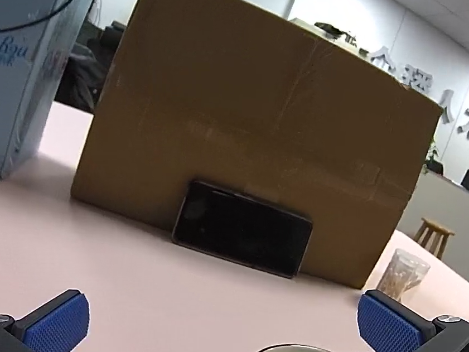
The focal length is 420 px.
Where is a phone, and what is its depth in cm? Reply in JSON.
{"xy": [256, 234], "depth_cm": 50.6}
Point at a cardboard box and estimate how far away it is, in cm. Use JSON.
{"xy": [222, 92], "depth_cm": 47.2}
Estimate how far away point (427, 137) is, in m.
0.53
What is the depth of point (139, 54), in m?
0.45
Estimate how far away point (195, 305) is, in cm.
36.5
